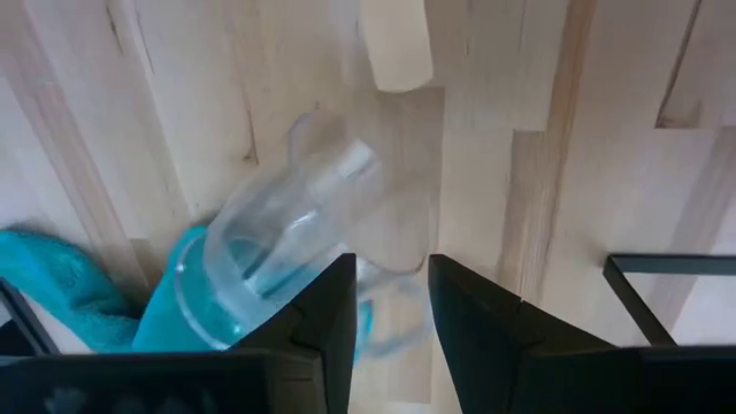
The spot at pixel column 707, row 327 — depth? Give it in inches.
Roughly 8.0 in
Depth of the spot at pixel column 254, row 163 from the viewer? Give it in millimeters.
Roughly 184 mm
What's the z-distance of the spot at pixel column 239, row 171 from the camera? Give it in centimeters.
Roughly 18.7 cm
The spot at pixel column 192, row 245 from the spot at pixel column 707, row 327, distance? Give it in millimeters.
Roughly 282 mm
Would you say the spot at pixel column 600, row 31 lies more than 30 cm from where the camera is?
No
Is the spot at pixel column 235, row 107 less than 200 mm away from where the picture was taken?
Yes
